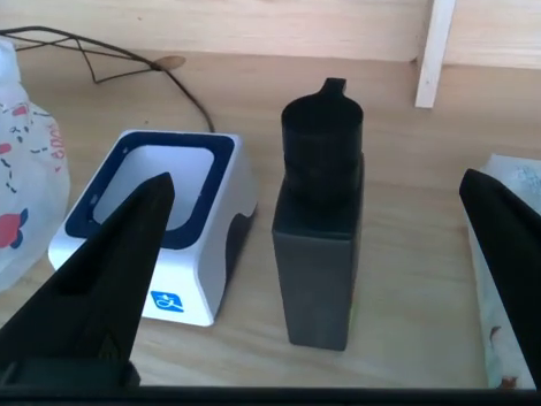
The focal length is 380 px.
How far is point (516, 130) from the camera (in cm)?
31.0
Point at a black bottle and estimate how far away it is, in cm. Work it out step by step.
Location: (320, 197)
Opposite edges: (277, 209), (360, 216)
Apparent size = √((360 - 277)² + (216 - 209)²) = 83 px
Real size ≈ 3.2 cm
Distance = focal length · real size / apparent size = 380 · 3.2 / 83 = 14.7 cm
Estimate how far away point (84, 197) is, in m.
0.226
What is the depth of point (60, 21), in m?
0.532
